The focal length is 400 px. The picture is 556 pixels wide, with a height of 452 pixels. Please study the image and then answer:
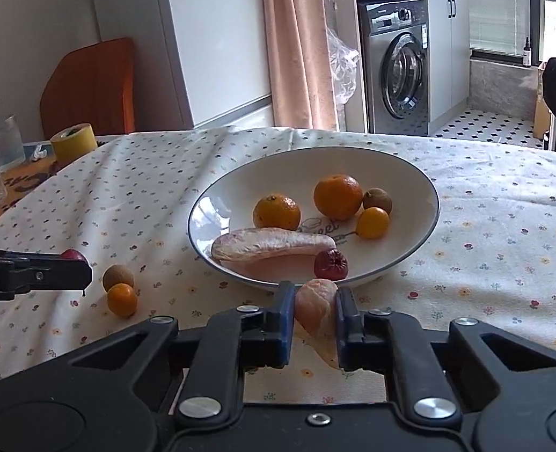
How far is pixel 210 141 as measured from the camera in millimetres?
591

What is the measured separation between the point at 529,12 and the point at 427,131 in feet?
3.864

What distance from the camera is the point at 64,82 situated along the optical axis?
1210 mm

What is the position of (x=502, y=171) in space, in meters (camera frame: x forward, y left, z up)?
(0.396, -0.250, 0.058)

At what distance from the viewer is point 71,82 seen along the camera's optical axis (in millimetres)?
1201

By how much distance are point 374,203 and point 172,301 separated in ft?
0.617

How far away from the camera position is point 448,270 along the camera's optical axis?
0.932ft

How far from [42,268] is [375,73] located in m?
1.726

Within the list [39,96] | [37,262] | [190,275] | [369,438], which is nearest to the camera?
[369,438]

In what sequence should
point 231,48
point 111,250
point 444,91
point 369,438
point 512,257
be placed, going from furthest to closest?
point 444,91
point 231,48
point 111,250
point 512,257
point 369,438

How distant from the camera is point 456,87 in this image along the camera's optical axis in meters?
2.313

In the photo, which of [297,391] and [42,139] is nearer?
[297,391]

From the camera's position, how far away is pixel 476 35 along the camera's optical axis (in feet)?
7.644

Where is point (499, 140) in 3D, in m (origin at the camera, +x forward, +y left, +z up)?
(2.085, -1.313, 0.498)

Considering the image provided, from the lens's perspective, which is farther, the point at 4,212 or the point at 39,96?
the point at 39,96

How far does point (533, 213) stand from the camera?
318 millimetres

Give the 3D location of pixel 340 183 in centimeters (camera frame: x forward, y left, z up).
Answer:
(33.8, -5.3, 3.6)

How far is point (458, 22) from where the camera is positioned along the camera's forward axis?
2.109 m

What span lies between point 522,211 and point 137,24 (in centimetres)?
118.2

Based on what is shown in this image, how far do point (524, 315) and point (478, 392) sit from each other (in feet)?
0.696

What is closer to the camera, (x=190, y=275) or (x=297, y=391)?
(x=297, y=391)

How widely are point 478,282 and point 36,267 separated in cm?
28.8

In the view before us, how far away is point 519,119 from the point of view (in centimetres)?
229.2
